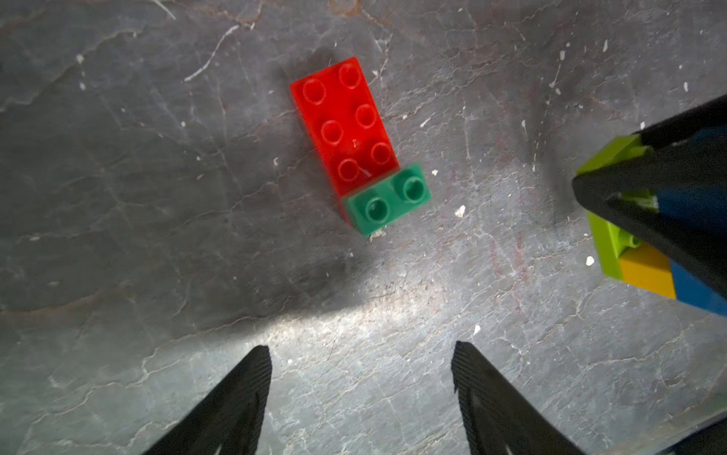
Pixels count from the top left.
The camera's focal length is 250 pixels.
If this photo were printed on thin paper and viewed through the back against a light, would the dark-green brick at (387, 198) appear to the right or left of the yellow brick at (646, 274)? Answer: Right
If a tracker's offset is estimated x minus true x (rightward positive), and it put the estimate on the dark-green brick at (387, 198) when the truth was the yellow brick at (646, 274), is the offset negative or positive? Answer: Negative
